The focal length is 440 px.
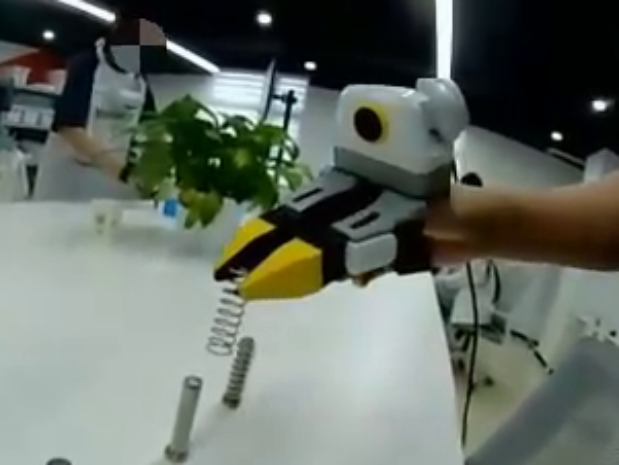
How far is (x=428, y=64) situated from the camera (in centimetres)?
447.2

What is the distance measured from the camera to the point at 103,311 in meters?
0.45

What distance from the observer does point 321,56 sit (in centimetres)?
491.7

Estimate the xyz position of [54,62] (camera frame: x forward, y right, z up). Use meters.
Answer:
(4.858, -3.129, 2.503)

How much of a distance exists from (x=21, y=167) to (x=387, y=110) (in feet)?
11.76

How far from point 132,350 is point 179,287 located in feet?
0.83

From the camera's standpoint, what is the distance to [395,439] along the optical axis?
0.35 meters

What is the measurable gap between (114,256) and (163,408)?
0.48 m

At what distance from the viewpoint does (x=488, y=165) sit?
16.003 ft

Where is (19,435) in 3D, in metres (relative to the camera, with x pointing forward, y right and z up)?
(0.204, -0.177, -0.122)

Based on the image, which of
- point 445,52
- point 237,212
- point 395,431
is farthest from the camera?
point 445,52

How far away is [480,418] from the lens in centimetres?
247.2

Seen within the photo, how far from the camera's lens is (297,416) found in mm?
343

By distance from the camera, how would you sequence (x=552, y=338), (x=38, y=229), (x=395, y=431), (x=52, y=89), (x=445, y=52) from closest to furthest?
(x=395, y=431), (x=38, y=229), (x=445, y=52), (x=552, y=338), (x=52, y=89)

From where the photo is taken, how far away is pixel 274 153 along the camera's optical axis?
92.2cm

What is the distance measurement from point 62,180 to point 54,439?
1342mm

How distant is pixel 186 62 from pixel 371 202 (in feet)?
19.16

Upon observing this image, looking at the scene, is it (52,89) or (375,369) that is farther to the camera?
(52,89)

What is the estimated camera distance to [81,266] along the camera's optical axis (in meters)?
0.60

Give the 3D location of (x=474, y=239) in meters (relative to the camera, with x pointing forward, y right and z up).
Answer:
(0.307, 0.122, 0.001)

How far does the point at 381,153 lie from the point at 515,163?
5.23 meters

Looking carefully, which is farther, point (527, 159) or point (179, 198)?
point (527, 159)

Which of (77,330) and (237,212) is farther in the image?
(237,212)
